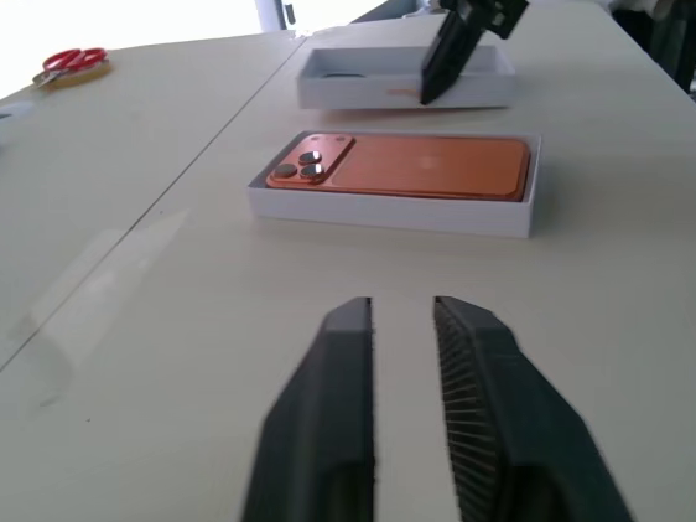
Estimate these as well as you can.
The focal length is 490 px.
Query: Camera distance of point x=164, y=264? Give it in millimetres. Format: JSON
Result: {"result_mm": 300}
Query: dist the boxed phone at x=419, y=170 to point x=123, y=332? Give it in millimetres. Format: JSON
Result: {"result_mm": 190}
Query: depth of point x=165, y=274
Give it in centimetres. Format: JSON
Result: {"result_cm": 29.2}
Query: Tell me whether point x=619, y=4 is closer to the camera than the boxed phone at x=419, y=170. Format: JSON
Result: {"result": false}
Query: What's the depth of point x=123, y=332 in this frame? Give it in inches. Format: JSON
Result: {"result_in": 10.1}
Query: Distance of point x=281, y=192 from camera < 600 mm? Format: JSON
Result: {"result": true}
